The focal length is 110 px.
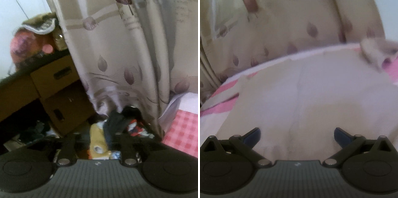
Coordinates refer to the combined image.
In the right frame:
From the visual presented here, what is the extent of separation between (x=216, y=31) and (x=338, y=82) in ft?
2.472

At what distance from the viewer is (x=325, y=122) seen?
0.609 feet

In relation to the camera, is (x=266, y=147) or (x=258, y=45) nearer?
(x=266, y=147)

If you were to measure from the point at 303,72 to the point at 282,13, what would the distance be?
0.358 meters

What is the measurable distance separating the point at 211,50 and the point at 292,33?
1.774 feet

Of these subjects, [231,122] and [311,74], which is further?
[311,74]

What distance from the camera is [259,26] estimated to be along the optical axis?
18.17 inches

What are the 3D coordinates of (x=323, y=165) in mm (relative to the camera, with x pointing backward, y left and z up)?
(-54, -14, -37)

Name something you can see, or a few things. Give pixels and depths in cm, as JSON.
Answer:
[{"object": "beige knit garment", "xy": [314, 94], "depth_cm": 25.2}]

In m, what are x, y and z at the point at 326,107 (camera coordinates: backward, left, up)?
(-0.211, -0.052, -0.016)

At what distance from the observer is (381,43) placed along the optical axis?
0.285m

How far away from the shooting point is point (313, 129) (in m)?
0.183

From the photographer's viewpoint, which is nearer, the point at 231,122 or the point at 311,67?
the point at 231,122

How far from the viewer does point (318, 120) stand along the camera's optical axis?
195 millimetres

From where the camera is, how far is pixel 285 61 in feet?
1.588

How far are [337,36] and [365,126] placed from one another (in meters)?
0.493

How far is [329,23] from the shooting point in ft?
1.468

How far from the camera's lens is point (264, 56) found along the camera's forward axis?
23.56 inches
